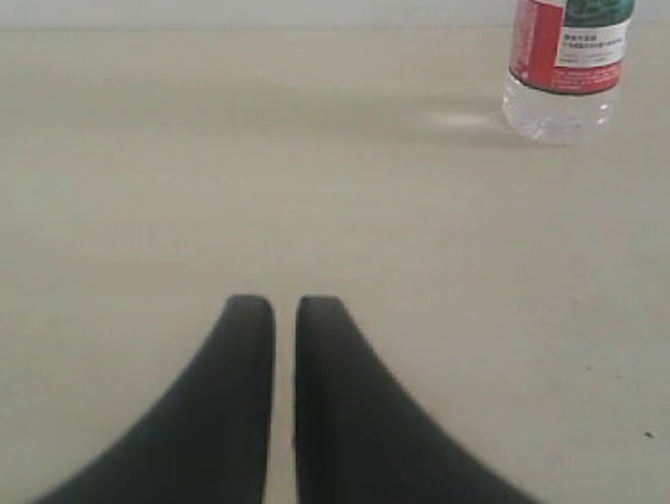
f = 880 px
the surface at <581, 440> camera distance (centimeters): 35.6
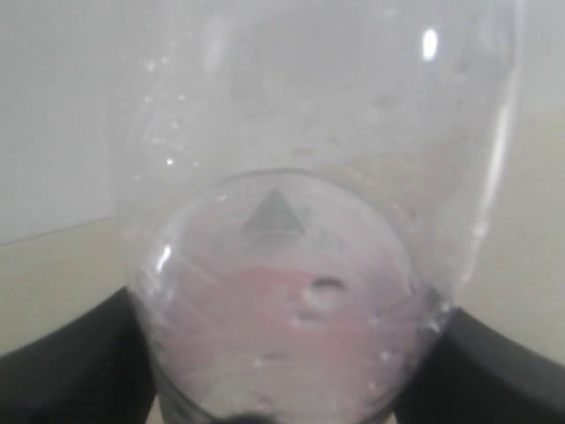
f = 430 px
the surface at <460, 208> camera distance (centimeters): 45.0
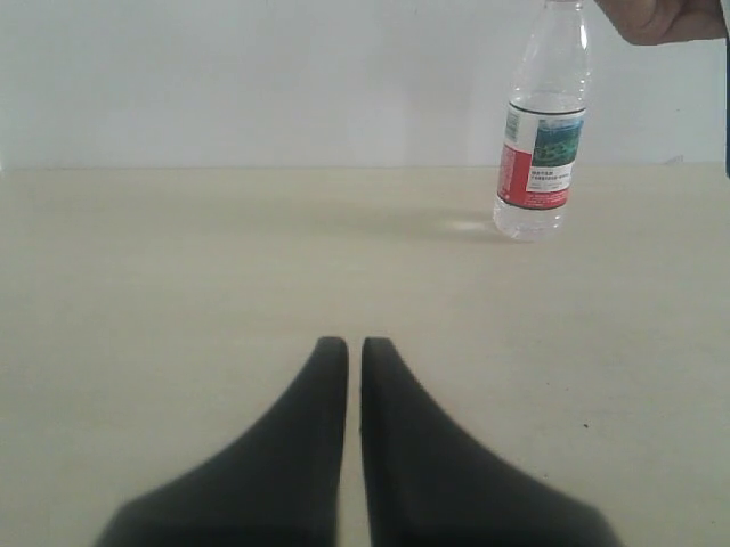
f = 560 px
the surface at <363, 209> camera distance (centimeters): 59.2
